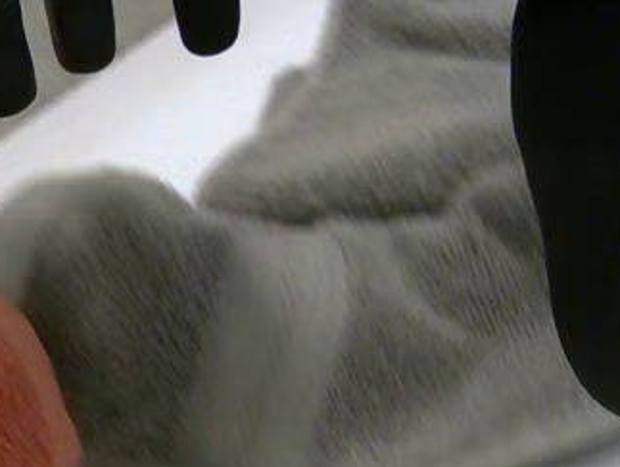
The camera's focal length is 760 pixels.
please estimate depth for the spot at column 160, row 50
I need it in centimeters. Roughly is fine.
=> approx. 66 cm
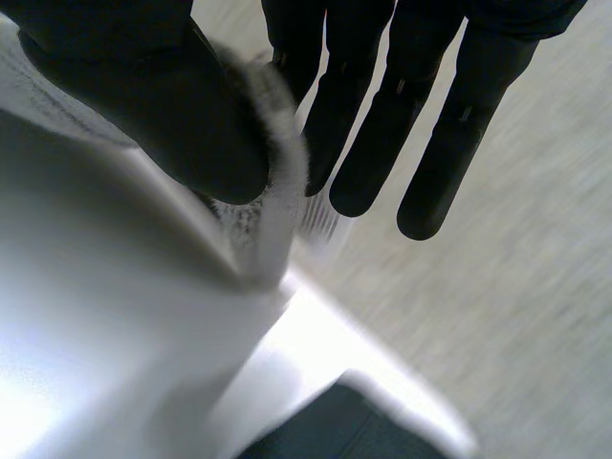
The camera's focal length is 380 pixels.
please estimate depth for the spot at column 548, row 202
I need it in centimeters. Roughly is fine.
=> approx. 47 cm
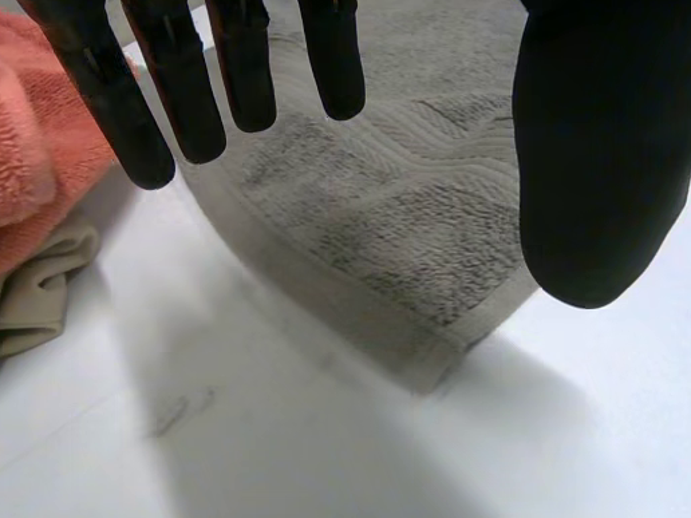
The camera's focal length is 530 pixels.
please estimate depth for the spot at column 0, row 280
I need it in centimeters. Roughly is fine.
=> approx. 20 cm
